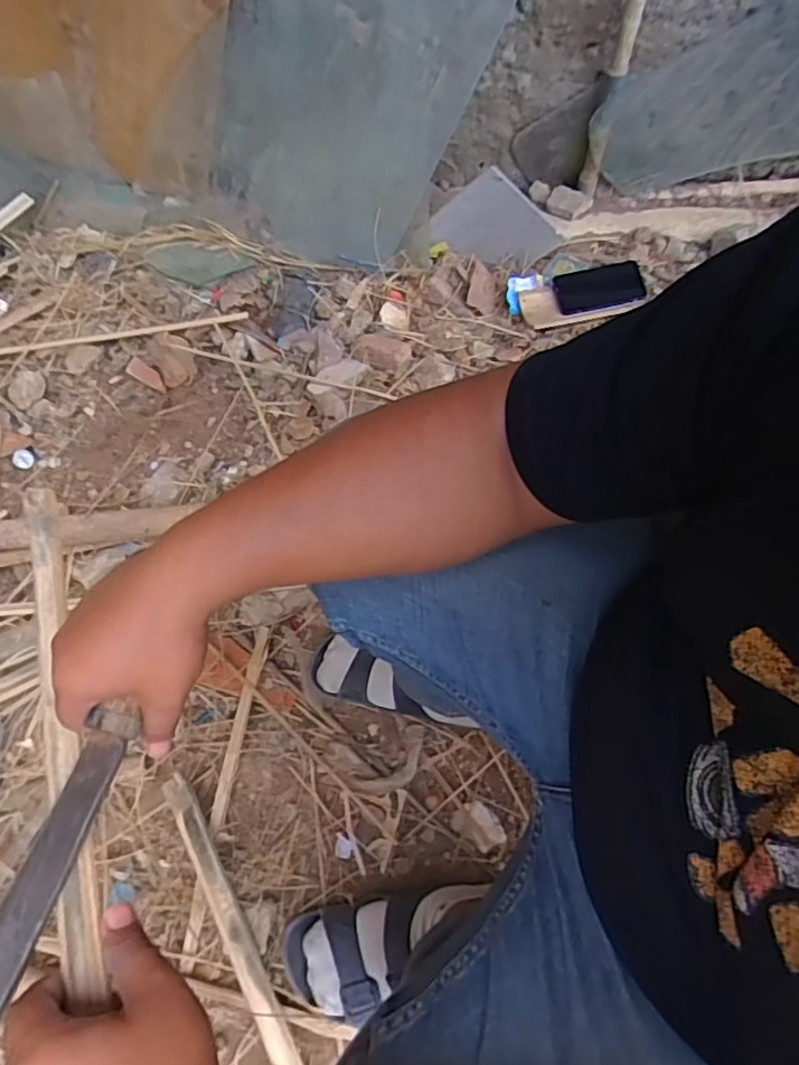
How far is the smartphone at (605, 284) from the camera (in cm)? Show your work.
Edges: (554, 295), (644, 280)
Physical size parallel to the image plane ≈ 15.4 cm
Apparent size = √((644 - 554)² + (295 - 280)²) = 91 px
Focal length ≈ 630 px
Distance = focal length × physical size / apparent size = 630 × 15.4 / 91 = 106.6 cm
